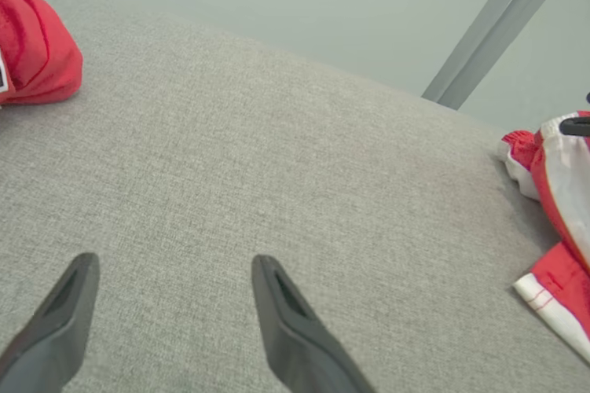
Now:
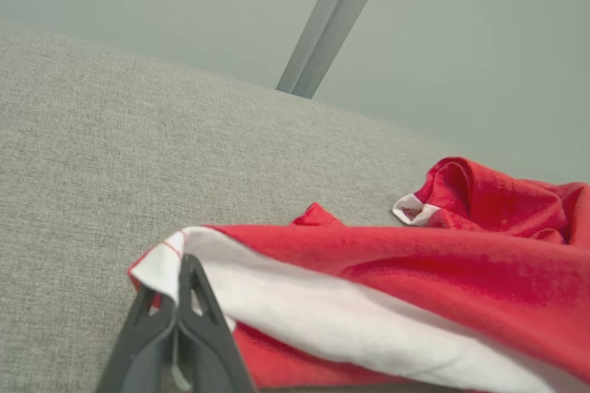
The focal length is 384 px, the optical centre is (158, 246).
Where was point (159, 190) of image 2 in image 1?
[334, 141]
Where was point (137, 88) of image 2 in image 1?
[314, 78]
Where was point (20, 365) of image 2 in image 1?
[259, 206]
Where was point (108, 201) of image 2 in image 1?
[302, 140]
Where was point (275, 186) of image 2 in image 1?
[420, 155]
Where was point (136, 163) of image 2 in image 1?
[318, 123]
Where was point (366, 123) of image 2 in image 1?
[505, 133]
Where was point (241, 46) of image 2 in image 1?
[389, 64]
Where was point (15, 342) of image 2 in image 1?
[256, 195]
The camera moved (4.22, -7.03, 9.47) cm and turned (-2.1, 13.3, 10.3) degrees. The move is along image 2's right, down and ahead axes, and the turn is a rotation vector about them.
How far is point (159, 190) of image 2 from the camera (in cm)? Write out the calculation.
In image 1: (334, 141)
Lens distortion: small
Corrected for the turn = (334, 141) rotated by (2.1, -13.3, -10.3) degrees = (216, 113)
Parallax in y = 113 − 190 = -77 px
Pixels from centre = 113 − 246 = -133 px
Depth = (focal length × move down − pixels from centre × move ahead) ÷ parallax = (384 × (-7.03) − (-133) × 9.47) ÷ (-77) = (-2699.52 − (-1259.51)) ÷ (-77) = -1440.01 ÷ (-77) = 18.7 cm
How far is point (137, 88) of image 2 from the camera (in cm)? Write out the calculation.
In image 1: (314, 78)
Lens distortion: small
Corrected for the turn = (314, 78) rotated by (2.1, -13.3, -10.3) degrees = (188, 54)
Parallax in x = 188 − 137 = 51 px
Pixels from centre = 188 − 158 = 30 px
Depth = (focal length × move right − pixels from centre × move ahead) ÷ parallax = (384 × 4.22 − 30 × 9.47) ÷ 51 = (1620.48 − 284.1) ÷ 51 = 1336.38 ÷ 51 = 26.2 cm
